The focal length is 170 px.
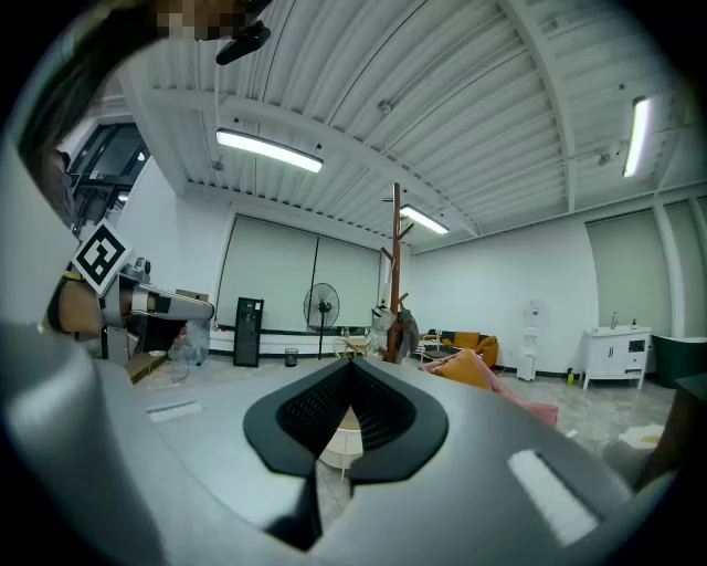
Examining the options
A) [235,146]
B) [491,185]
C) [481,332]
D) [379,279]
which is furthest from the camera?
[379,279]

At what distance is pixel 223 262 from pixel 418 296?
435.9cm

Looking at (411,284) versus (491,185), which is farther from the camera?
(411,284)

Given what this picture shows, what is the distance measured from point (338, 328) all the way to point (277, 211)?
2.67 meters

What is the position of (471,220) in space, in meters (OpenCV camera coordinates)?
(2.249, -1.089, 2.749)

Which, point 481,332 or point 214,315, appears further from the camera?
point 481,332

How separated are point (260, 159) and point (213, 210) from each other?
4.797ft

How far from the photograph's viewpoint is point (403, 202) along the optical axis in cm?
261.6

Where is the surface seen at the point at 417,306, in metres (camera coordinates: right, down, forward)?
(1.612, 0.770, 4.119)

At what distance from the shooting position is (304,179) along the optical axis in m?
2.24

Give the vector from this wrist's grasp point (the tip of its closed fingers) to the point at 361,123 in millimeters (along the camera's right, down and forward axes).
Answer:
(80, -1610, 1228)

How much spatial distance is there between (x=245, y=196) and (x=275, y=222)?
0.76 m

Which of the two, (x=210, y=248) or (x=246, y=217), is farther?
(x=246, y=217)

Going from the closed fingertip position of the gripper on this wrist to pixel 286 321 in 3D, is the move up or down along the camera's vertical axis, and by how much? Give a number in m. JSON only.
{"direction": "down", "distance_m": 0.782}

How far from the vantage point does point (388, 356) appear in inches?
23.99

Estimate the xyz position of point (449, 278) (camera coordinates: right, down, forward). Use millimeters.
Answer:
(2150, 25, 3502)

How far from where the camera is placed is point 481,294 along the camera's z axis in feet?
9.32

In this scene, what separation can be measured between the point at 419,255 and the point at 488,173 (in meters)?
2.82

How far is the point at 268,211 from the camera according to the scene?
9.308 ft

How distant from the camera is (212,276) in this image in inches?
92.52

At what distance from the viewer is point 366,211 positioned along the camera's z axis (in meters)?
3.05

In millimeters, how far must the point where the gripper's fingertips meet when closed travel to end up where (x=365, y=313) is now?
3828

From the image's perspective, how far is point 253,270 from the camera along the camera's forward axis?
9.162ft

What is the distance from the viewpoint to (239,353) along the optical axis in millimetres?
2015

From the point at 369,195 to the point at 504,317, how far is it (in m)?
3.22

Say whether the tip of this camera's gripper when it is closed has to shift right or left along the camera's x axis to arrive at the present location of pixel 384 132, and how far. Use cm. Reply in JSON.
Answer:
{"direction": "right", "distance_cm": 32.5}

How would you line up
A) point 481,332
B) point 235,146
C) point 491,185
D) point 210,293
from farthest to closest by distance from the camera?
point 481,332 → point 210,293 → point 491,185 → point 235,146
